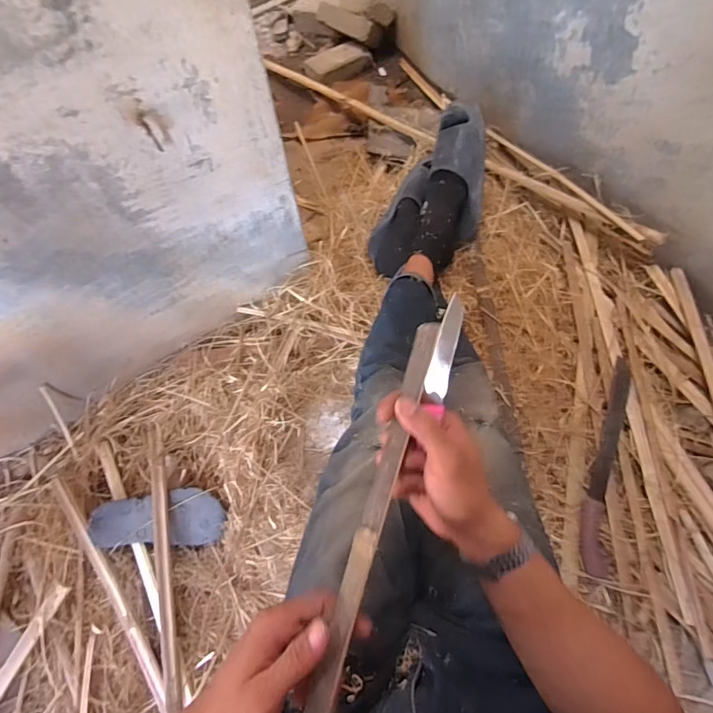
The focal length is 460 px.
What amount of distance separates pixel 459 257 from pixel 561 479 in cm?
52.1

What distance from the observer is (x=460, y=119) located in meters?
0.954

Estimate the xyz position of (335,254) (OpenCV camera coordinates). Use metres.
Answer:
(-0.050, -0.239, 1.079)

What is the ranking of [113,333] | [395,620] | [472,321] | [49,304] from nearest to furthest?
[395,620] → [49,304] → [113,333] → [472,321]

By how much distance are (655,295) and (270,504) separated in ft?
3.042

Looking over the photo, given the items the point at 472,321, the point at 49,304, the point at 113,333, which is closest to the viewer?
the point at 49,304

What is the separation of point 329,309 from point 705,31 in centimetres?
82.3

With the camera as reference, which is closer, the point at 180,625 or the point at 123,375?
the point at 180,625

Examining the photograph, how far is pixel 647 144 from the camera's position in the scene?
0.947 meters

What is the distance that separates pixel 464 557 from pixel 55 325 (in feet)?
2.584

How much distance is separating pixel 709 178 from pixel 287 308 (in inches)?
33.92

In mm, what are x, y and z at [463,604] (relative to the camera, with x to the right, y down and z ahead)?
(123, 287, 531)

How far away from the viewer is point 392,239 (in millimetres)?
1050

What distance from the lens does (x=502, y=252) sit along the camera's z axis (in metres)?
1.024

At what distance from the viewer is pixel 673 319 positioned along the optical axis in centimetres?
96.1

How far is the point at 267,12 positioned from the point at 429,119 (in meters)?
0.959

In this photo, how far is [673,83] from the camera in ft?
2.787

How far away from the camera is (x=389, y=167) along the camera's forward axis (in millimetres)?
1175

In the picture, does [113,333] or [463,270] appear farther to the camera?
[463,270]

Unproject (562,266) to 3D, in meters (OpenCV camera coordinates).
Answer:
(0.464, -0.204, 1.034)

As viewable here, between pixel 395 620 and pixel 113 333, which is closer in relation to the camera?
pixel 395 620

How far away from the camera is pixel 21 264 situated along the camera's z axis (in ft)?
2.286

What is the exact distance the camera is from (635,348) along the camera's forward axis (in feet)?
3.097
